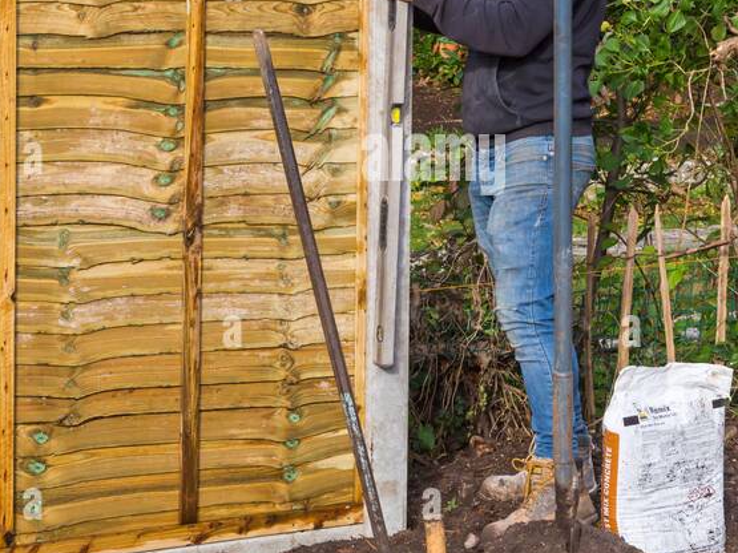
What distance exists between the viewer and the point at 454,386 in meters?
6.02

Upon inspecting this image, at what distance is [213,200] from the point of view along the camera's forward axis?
4847 millimetres

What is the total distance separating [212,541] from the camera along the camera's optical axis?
4.99 meters

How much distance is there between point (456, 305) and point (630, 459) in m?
1.58

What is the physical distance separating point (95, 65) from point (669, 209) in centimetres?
239

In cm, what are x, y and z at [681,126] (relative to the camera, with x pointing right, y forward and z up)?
(109, 593, 52)

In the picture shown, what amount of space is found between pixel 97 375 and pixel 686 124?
2.30 meters

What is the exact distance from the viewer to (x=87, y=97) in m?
4.66

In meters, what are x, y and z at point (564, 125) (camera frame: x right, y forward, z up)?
(0.49, 4.32, 0.38)

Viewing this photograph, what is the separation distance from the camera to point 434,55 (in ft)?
24.6

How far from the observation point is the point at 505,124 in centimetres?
477

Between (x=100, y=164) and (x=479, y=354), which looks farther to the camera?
(x=479, y=354)

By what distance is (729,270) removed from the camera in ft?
20.4

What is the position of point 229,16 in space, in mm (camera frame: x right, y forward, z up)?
(-387, 4771, 721)

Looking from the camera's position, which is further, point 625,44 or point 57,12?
point 625,44

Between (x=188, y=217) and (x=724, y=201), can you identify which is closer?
(x=188, y=217)

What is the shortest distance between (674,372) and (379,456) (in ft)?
2.99

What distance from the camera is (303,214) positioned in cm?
445

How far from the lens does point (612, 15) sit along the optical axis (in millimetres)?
5997

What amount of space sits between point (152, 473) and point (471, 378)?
1504 millimetres

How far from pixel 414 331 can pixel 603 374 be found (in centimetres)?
72
